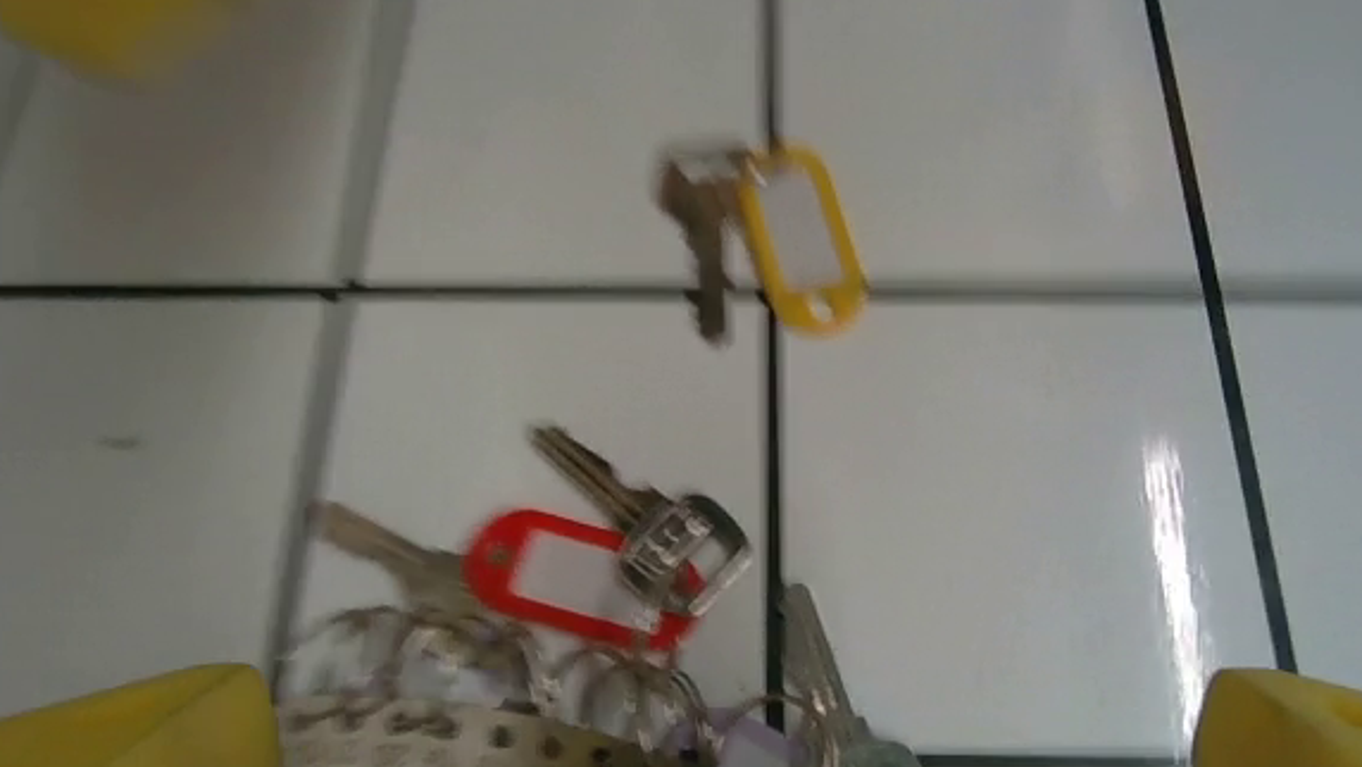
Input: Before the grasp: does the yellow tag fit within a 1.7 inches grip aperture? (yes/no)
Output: Yes.
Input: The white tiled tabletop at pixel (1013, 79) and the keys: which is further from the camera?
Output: The white tiled tabletop.
